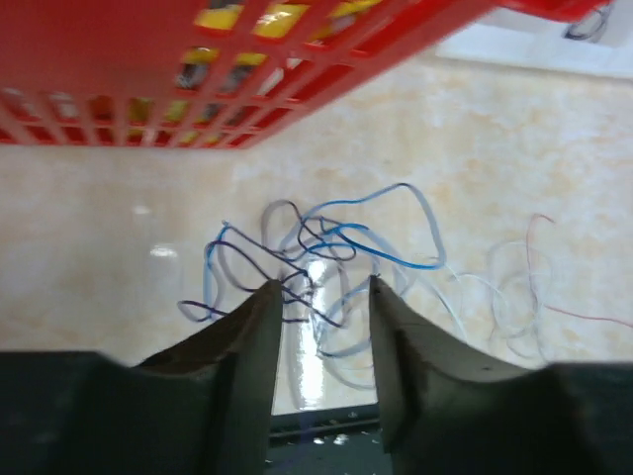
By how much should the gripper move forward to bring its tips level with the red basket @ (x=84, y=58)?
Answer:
~3.1 cm
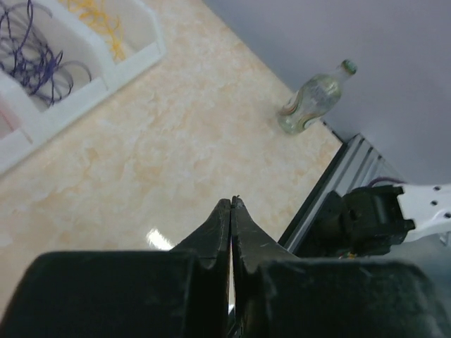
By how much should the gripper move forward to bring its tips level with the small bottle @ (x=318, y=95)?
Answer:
~31.6 cm
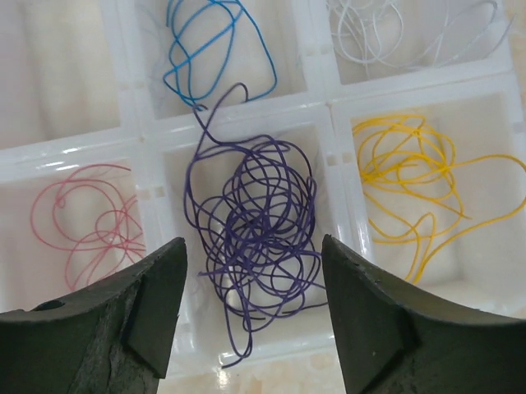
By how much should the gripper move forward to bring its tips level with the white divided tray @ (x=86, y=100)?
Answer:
~16.5 cm
